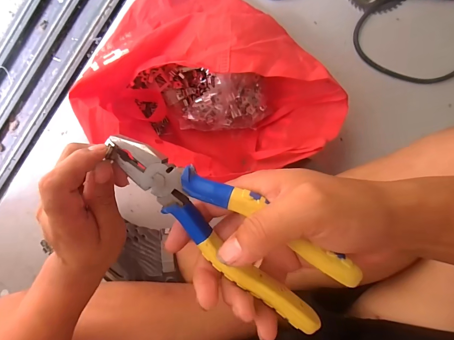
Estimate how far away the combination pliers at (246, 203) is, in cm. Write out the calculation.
Edges: (106, 140), (359, 283)
True size parallel to the image plane ≈ 20.6 cm
Size in the image = √((359 − 106)² + (283 − 140)²) = 291 px
Focal length ≈ 280 px
Depth = focal length × true size / size in the image = 280 × 20.6 / 291 = 19.8 cm
